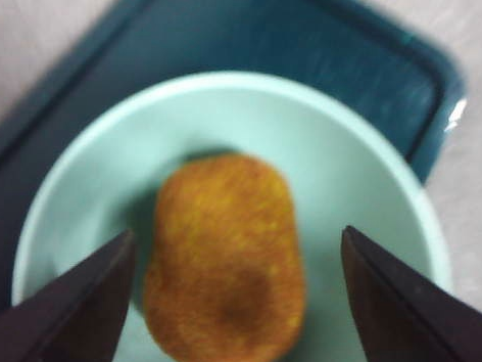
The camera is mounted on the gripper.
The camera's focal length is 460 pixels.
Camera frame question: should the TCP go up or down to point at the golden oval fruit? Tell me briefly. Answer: Go down to aim at the golden oval fruit.
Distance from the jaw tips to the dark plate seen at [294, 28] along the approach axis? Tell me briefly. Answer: 131 millimetres.
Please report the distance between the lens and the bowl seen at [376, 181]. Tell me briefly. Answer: The camera is 154 millimetres from the bowl.
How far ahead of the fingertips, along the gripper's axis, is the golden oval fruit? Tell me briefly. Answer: I'd say 15 millimetres.
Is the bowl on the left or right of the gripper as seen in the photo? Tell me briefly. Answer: That's right.
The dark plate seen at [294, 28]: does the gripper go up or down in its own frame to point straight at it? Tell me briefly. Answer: It's up in the gripper's frame.
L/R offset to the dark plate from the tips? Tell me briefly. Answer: Close to 26 millimetres to the right.
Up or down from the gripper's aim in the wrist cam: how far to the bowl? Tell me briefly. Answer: Go 1 millimetre up.
